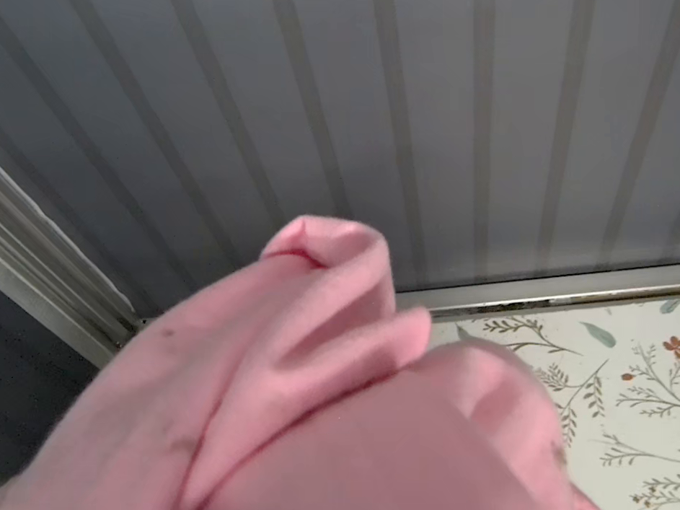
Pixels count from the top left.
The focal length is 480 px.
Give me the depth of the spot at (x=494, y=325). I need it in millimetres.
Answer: roughly 419mm
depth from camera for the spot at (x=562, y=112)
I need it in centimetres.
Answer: roughly 32.1cm
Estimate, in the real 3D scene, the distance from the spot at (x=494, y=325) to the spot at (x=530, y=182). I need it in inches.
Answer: roughly 4.8in
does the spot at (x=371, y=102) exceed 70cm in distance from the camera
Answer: no
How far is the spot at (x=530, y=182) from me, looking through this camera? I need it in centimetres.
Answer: roughly 37.2cm
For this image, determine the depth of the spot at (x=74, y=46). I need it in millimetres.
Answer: roughly 304mm
